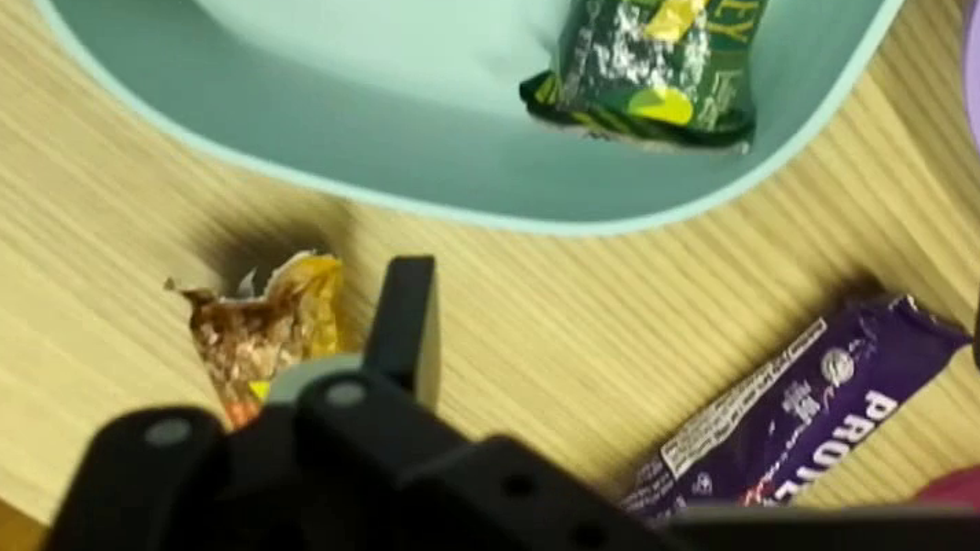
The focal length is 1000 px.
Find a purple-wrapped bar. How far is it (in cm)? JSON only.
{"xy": [782, 426], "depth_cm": 28.1}
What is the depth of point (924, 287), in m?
0.284
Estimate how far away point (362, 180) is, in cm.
23.6
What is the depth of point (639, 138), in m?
0.232
